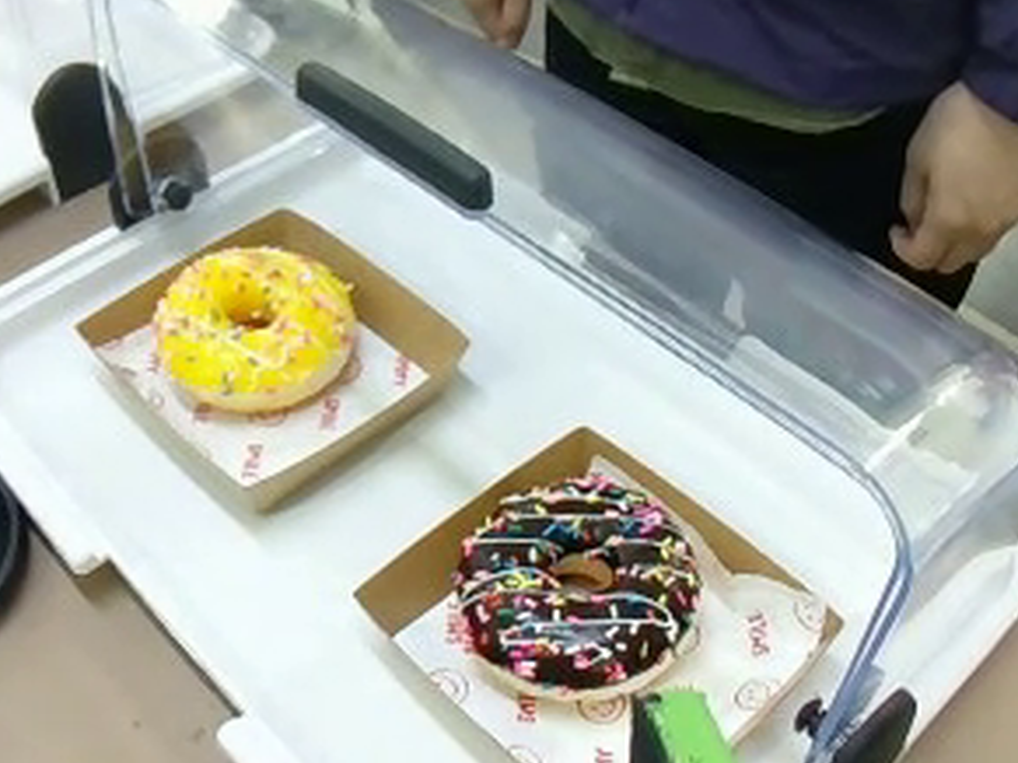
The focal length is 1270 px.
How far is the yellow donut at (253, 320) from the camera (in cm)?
58.9
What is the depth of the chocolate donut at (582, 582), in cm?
48.6
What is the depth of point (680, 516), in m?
0.50
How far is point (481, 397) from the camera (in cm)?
58.3
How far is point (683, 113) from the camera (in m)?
0.80
